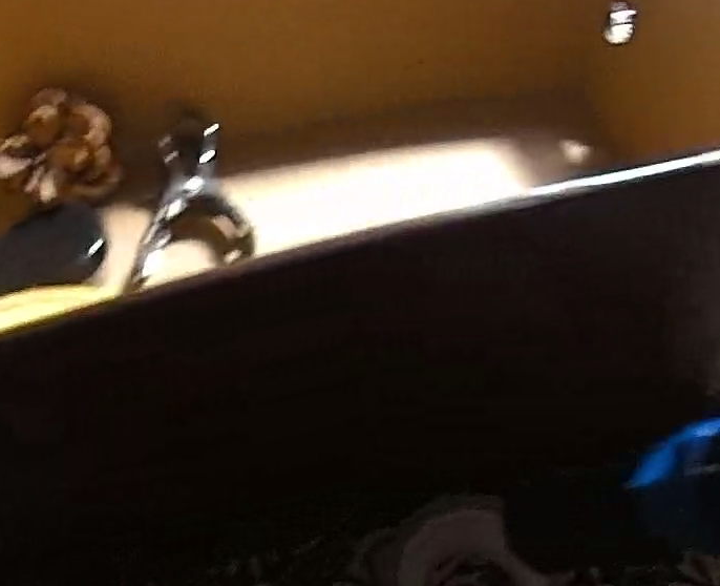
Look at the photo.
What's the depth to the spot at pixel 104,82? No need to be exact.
12 inches

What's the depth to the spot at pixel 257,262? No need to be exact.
4 inches

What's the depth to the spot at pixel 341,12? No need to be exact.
12 inches

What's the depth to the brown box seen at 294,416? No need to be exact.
6 inches

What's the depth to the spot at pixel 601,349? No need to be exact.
6 inches

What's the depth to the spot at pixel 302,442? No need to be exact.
6 inches

